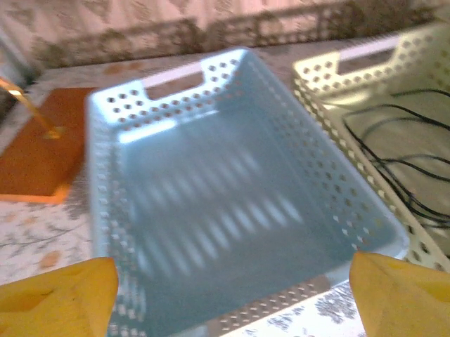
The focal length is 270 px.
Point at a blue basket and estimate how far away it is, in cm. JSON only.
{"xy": [227, 201], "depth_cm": 30.3}
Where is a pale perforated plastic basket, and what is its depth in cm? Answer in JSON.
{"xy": [418, 64], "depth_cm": 36.0}
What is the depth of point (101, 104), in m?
0.331
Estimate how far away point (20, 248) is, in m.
0.301
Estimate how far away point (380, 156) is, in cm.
31.7
